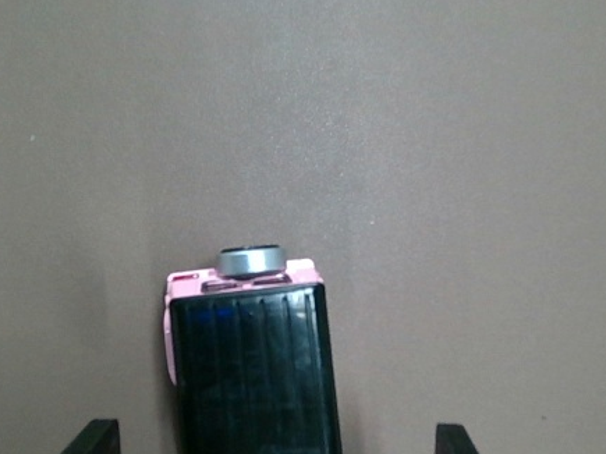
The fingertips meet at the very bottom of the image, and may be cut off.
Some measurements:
Query: Determine the left-right offset of the toy at x=257, y=419 from the fingertips. Answer in a sentence.
Result: Centering the tool tip on the toy at x=257, y=419 calls for a sideways translation of 7 millimetres to the left.
